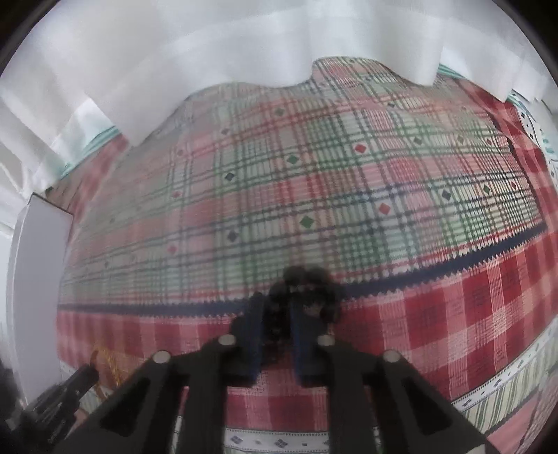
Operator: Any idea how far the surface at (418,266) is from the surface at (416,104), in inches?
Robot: Approximately 6.2 in.
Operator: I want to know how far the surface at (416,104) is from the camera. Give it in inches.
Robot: Approximately 5.6 in.
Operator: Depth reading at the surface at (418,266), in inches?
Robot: Approximately 4.3 in.
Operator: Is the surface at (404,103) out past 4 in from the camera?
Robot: Yes.
